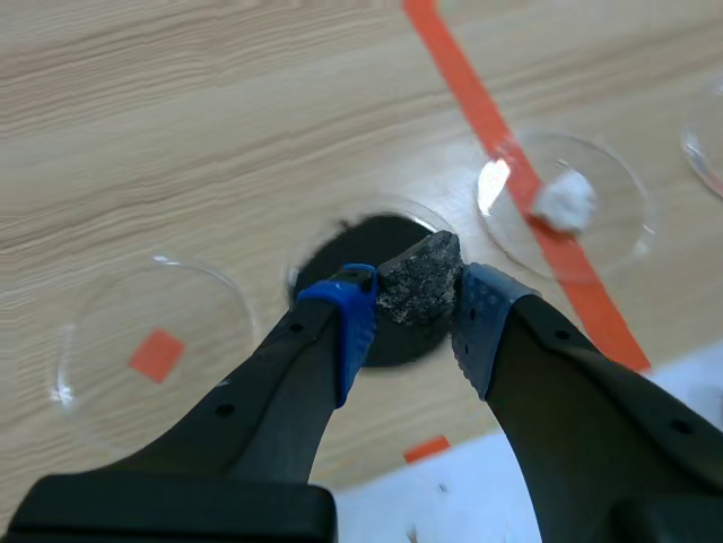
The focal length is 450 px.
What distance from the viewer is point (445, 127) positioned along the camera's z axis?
25.3 centimetres

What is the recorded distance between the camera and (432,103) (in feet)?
0.852

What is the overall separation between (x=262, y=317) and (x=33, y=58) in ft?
0.761

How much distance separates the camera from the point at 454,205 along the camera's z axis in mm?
234

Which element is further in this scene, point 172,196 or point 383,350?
point 172,196

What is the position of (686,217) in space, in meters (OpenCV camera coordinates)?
(0.168, -0.032, 0.230)

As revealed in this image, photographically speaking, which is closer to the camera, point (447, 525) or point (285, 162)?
point (447, 525)

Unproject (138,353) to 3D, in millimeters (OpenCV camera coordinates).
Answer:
(-106, 34, 206)

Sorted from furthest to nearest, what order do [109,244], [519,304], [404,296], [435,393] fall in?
[109,244] > [435,393] > [404,296] > [519,304]

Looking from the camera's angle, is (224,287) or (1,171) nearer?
(224,287)

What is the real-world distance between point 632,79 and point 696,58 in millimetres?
46

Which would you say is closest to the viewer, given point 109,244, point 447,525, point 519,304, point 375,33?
point 519,304

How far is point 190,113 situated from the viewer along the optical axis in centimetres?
25.8

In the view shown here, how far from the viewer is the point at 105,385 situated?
0.657ft

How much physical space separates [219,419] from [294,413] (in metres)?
0.020

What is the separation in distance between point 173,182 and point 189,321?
0.081 m

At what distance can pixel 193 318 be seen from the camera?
212mm

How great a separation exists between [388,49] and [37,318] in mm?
245

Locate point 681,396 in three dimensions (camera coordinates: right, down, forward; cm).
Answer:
(14.1, 5.2, 19.5)

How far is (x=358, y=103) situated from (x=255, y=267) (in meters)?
0.116

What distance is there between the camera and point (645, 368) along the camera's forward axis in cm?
20.1

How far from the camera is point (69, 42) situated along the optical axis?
280 mm

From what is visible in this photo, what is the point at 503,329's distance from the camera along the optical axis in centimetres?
11.3
